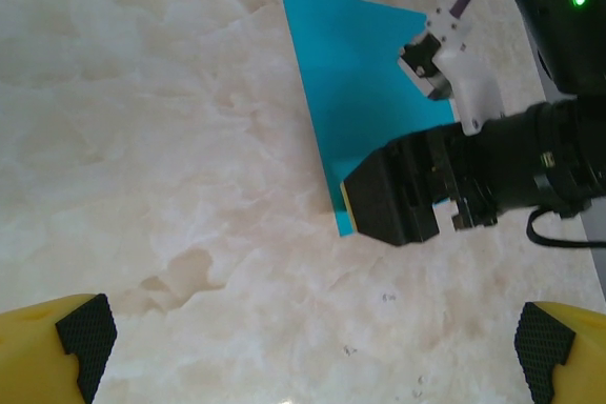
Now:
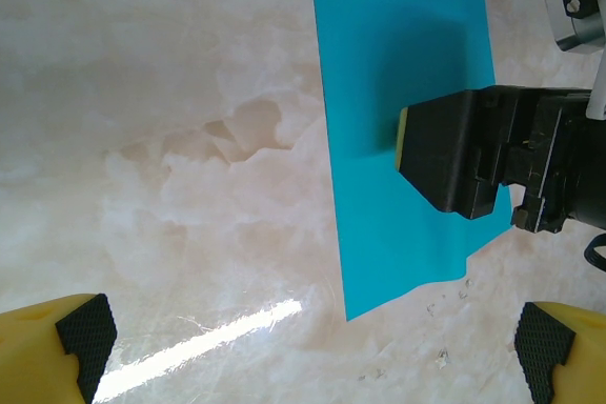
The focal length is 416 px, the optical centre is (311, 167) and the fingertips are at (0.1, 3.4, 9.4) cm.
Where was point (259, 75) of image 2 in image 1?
[188, 228]
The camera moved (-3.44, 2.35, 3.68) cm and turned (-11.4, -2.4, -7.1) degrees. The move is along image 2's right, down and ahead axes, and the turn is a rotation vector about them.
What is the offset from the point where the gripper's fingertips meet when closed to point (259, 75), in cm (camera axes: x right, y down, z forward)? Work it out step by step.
In image 1: (188, 228)
Lens distortion: small
Without the rotation = (188, 228) rotated by (11.4, 2.4, 7.1) degrees = (206, 130)
Shift in y = 130 − 75 = 55 px
Pixels from centre = 130 − 167 = -37 px
Depth = (focal length × move down − pixels from centre × move ahead) ÷ shift = (416 × 2.35 − (-37) × 3.68) ÷ 55 = (977.6 − (-136.16)) ÷ 55 = 1113.76 ÷ 55 = 20.3 cm
Right of the camera = (x − centre x) × depth ÷ focal length = (259 − 311) × 20.3 ÷ 416 = -2.5 cm
Down from the camera = (y − centre y) × depth ÷ focal length = (75 − 167) × 20.3 ÷ 416 = -4.5 cm
From the fingertips = (right, down, depth) − fingertips = (-2.5, -4.5, 20.3) − (0.1, 3.4, 9.4) = (-2.6, -7.9, 10.9) cm
Between the fingers? no
